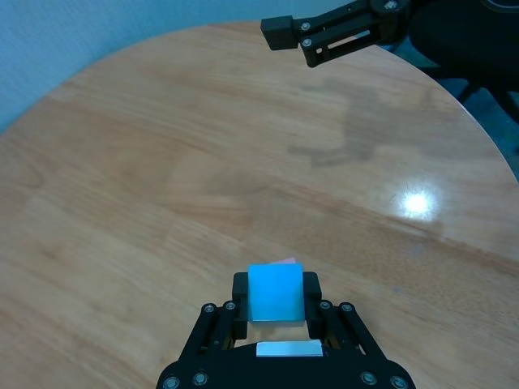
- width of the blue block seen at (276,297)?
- 2.8 centimetres
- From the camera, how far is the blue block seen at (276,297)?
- 16.0 centimetres
